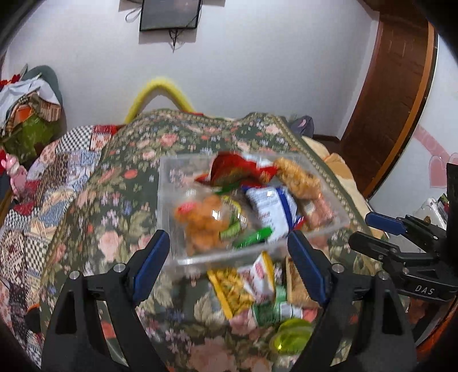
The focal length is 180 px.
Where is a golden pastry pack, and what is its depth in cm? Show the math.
Pixel: (298, 177)
Edges: (289, 191), (304, 169)
Size in the image = √((304 - 289)² + (191 - 169)²) = 27 px
Physical size ≈ 3.8 cm
Distance = focal length · physical size / size in the image = 180 · 3.8 / 27 = 25.3 cm
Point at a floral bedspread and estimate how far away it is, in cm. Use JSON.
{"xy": [120, 217], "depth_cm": 23.9}
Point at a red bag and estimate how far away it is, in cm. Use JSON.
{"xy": [235, 169], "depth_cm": 21.9}
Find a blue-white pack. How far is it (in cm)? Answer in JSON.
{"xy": [269, 209], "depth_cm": 22.6}
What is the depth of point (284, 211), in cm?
22.8
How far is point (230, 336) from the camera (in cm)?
14.7
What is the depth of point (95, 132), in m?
0.618
